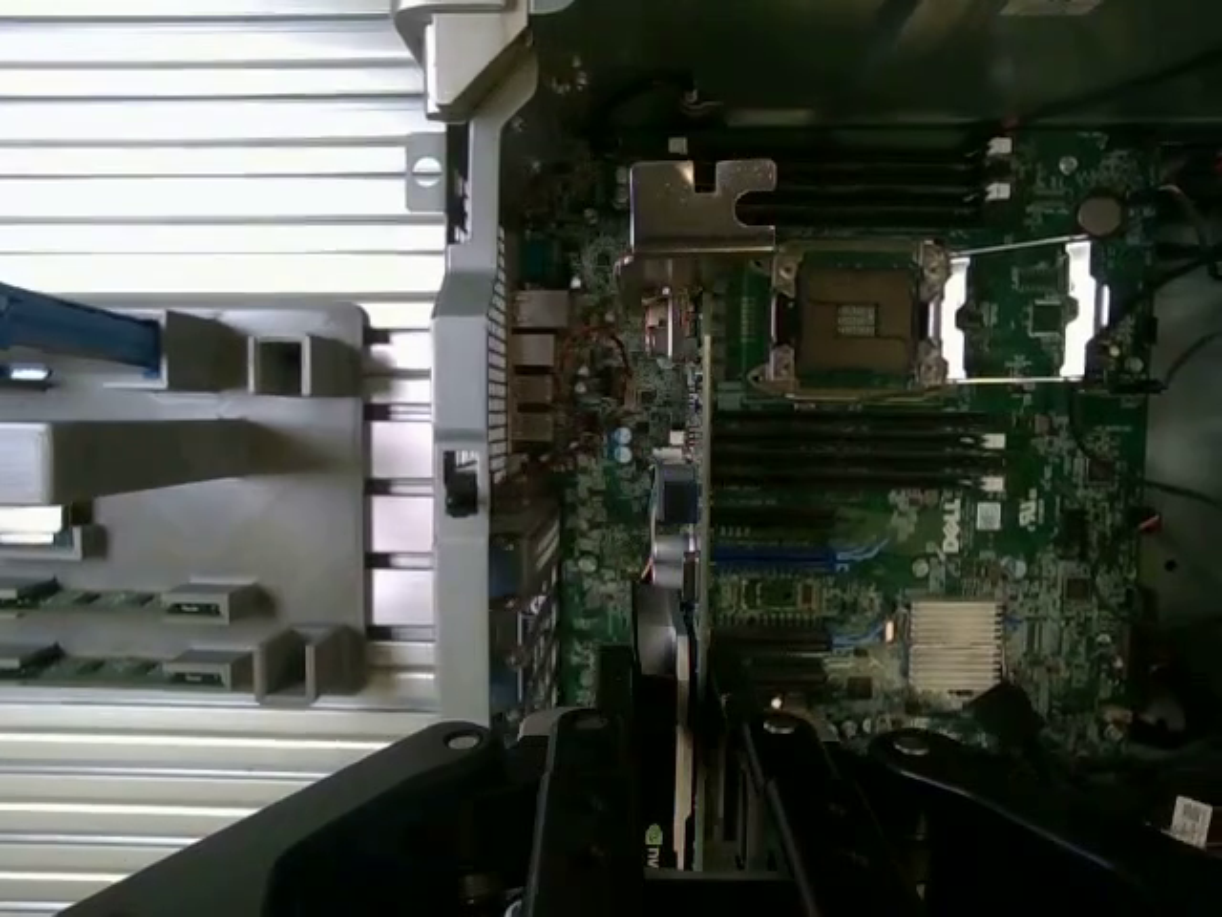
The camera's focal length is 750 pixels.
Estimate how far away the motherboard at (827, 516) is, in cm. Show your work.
Actual size ≈ 27.7 cm
Opposite edges: (821, 726), (839, 159)
Size in pixels = √((839 - 821)² + (726 - 159)²) = 567 px
Distance = focal length × actual size / size in pixels = 750 × 27.7 / 567 = 36.6 cm
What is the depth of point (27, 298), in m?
0.28
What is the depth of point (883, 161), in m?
0.36
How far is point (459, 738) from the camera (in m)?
0.10
